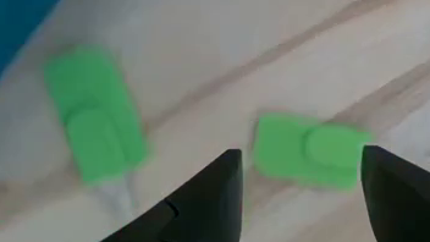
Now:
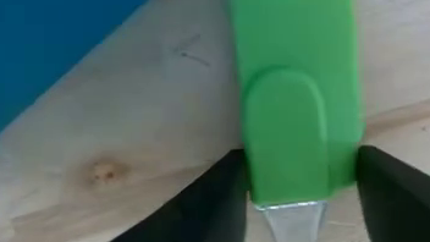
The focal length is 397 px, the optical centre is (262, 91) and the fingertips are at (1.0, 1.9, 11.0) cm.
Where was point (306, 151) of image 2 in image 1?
[107, 151]
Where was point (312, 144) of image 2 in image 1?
[109, 147]
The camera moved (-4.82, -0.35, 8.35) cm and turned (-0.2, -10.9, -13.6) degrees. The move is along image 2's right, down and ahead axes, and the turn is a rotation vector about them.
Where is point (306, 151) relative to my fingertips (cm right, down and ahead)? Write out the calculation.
In image 1: (107, 151)
Lens distortion: small
Without the rotation = (107, 151) rotated by (0.2, 10.9, 13.6) degrees = (180, 119)
Shift in x = 180 - 306 = -126 px
Pixels from centre = 180 - 262 = -82 px
Depth = (focal length · move right - pixels from centre · move ahead) / shift = (397 · (-4.82) - (-82) · 8.35) / (-126) = (-1913.54 - (-684.7)) / (-126) = -1228.84 / (-126) = 9.8 cm
Right of the camera = (x - centre x) · depth / focal length = (306 - 262) · 9.8 / 397 = 1.1 cm
Down from the camera = (y - centre y) · depth / focal length = (151 - 91) · 9.8 / 397 = 1.5 cm
From the fingertips = (right, down, depth) - fingertips = (1.1, 1.5, 9.8) - (1.0, 1.9, 11.0) = (0.1, -0.4, -1.2) cm
Between the fingers? yes
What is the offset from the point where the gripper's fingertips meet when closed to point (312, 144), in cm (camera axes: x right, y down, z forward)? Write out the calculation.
In image 1: (109, 147)
Lens distortion: small
Without the rotation = (109, 147) rotated by (0.2, 10.9, 13.6) degrees = (182, 116)
Shift in x = 182 - 312 = -130 px
Pixels from centre = 182 - 262 = -80 px
Depth = (focal length · move right - pixels from centre · move ahead) / shift = (397 · (-4.82) - (-80) · 8.35) / (-130) = (-1913.54 - (-668)) / (-130) = -1245.54 / (-130) = 9.6 cm
Right of the camera = (x - centre x) · depth / focal length = (312 - 262) · 9.6 / 397 = 1.2 cm
Down from the camera = (y - centre y) · depth / focal length = (144 - 91) · 9.6 / 397 = 1.3 cm
From the fingertips = (right, down, depth) - fingertips = (1.2, 1.3, 9.6) - (1.0, 1.9, 11.0) = (0.2, -0.6, -1.4) cm
Between the fingers? maybe
